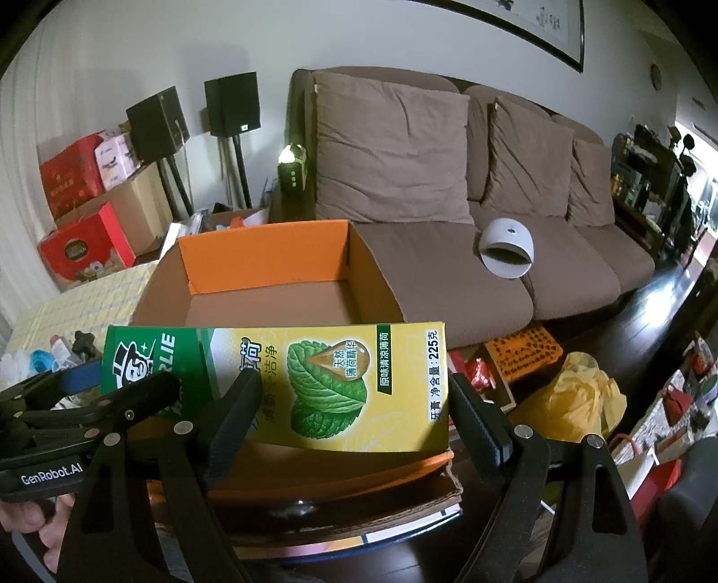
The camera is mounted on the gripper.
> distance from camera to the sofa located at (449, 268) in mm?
697
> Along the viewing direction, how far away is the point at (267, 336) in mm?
124
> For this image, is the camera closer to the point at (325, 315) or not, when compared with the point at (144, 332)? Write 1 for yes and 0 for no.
0
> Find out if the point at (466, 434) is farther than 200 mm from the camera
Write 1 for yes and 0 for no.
0
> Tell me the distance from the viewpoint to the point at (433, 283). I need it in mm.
659
